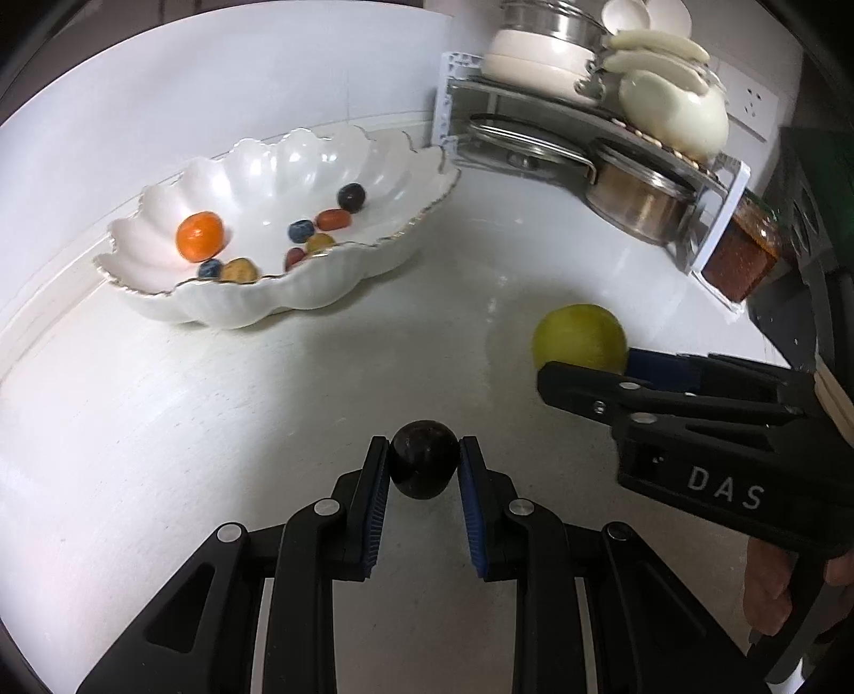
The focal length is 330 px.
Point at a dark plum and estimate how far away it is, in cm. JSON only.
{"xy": [424, 463], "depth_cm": 10.9}
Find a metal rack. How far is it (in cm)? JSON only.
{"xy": [596, 105], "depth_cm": 28.3}
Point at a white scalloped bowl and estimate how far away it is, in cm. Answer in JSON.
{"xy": [330, 290], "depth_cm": 16.5}
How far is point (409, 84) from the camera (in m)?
0.356
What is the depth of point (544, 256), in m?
0.272
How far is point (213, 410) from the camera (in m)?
0.155
